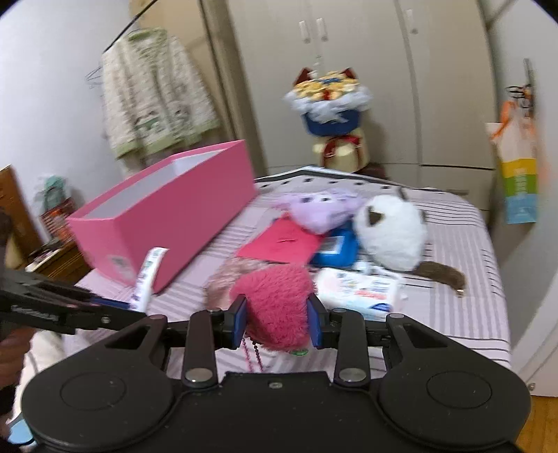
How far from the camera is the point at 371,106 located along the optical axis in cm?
86.7

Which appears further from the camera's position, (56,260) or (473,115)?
(56,260)

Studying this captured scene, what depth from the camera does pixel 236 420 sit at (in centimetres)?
4.2

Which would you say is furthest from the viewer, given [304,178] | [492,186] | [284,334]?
[492,186]

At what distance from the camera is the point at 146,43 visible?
85.9 cm

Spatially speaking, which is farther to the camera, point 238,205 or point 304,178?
point 304,178

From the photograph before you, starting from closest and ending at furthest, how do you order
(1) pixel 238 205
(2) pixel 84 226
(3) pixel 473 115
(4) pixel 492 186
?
(2) pixel 84 226, (1) pixel 238 205, (3) pixel 473 115, (4) pixel 492 186

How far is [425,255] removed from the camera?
0.872 feet

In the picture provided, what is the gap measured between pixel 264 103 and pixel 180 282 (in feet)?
3.230

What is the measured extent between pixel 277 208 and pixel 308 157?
2.492ft

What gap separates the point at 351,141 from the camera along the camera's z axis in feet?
2.626

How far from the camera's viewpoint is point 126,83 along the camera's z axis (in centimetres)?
84.3

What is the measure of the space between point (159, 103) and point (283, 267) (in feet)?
3.889

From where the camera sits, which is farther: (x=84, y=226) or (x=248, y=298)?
(x=84, y=226)

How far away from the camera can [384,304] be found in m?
0.199

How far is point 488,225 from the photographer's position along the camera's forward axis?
88.9 centimetres

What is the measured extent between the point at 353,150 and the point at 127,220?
2.474 ft

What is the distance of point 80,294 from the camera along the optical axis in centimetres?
18.9

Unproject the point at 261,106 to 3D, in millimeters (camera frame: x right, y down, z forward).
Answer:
(-65, -603, 1049)

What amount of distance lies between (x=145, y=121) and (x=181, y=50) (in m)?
0.445

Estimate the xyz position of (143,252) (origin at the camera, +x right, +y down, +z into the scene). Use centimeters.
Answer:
(-15.5, 1.2, 27.6)

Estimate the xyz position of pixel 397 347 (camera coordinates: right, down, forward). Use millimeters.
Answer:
(37, 32, 68)

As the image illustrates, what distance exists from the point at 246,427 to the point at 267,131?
1195 mm
